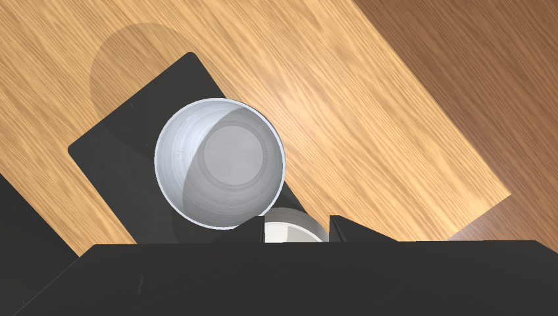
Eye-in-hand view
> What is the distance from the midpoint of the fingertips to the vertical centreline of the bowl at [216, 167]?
9.5 cm.
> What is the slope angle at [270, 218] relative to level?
90 degrees.
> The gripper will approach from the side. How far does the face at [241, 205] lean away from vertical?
29 degrees.
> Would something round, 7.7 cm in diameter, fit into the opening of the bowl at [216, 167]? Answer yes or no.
Yes.
